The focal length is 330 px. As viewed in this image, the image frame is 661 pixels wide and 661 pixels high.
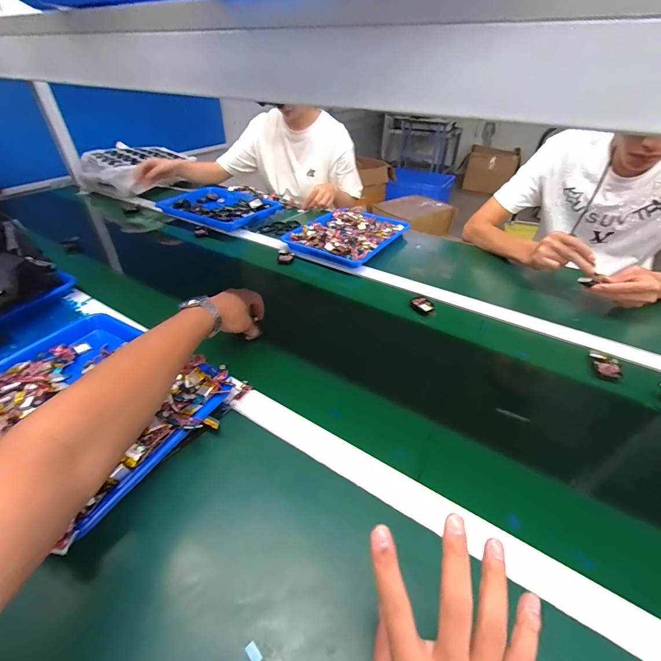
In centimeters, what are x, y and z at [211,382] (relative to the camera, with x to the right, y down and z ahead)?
(-16.5, 7.2, 45.8)

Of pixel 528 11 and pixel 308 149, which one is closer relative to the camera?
pixel 528 11

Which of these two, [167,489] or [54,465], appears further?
[167,489]

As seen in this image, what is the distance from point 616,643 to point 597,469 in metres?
0.596

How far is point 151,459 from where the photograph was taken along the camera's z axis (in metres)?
0.375

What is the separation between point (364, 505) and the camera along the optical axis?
14.63 inches

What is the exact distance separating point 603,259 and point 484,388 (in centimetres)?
45.3

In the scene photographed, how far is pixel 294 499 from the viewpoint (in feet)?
1.233

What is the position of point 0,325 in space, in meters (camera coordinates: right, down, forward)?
(-0.576, -0.010, 0.575)

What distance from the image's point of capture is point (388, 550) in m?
0.231

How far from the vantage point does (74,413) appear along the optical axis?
0.273m

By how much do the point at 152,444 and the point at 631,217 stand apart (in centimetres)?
106.7

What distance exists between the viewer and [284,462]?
0.406 metres

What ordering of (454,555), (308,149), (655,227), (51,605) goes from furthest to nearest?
1. (308,149)
2. (655,227)
3. (51,605)
4. (454,555)

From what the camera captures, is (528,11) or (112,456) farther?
(112,456)

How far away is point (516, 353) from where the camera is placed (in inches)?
22.36

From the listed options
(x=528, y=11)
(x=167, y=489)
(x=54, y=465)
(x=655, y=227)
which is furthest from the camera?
(x=655, y=227)

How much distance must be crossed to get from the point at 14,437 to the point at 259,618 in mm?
250

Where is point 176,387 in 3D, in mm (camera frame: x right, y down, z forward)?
(-210, 78, 449)

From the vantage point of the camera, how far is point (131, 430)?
1.038 ft

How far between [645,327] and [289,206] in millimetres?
1004

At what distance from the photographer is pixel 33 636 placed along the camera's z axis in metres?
0.277

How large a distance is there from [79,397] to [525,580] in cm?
44.8
